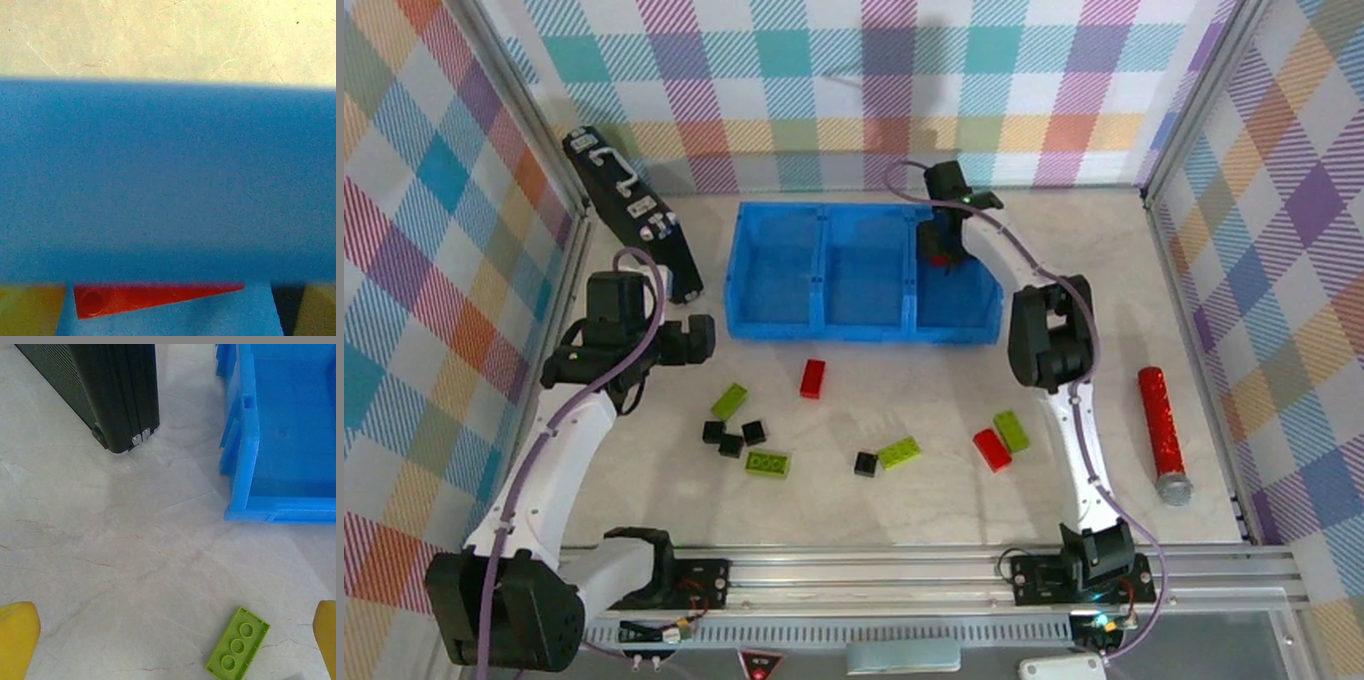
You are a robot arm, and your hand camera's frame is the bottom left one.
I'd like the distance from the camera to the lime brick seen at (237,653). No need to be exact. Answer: 241 mm
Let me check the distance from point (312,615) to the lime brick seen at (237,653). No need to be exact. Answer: 83 mm
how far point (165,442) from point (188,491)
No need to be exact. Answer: 65 mm
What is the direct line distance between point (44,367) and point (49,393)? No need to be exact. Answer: 50 mm
